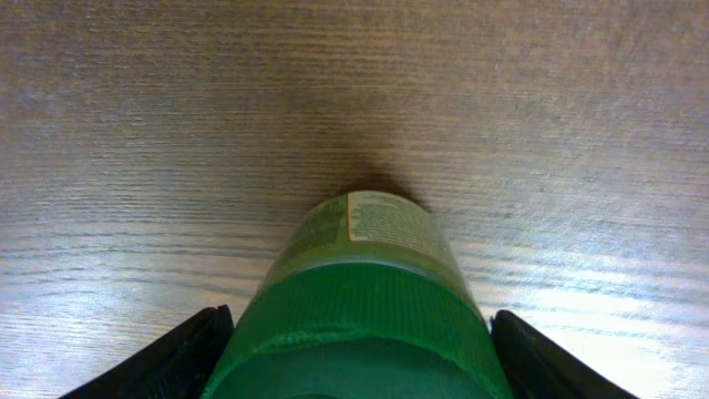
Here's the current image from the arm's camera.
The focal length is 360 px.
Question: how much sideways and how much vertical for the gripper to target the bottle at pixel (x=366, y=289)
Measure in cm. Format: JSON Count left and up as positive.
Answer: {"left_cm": 0, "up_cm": 2}

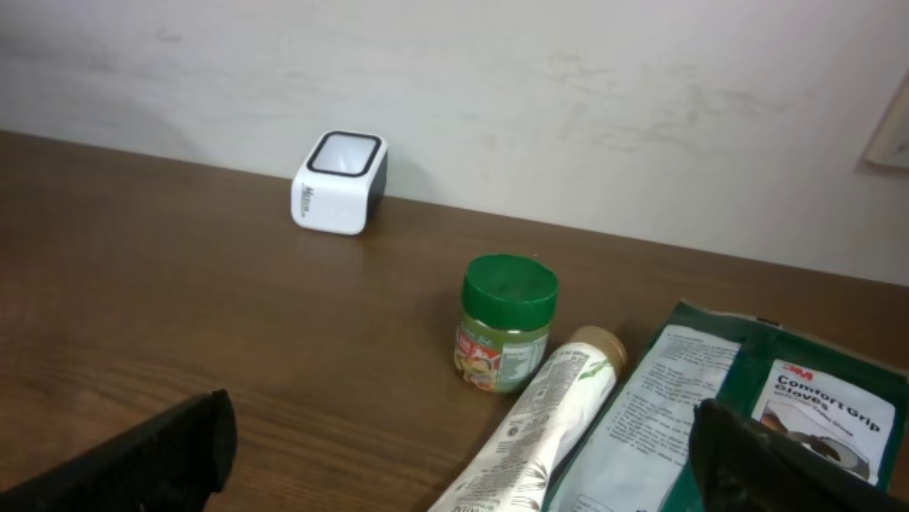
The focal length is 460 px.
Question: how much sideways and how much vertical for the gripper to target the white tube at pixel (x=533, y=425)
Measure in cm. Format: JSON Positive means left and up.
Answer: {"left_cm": -5, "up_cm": -13}

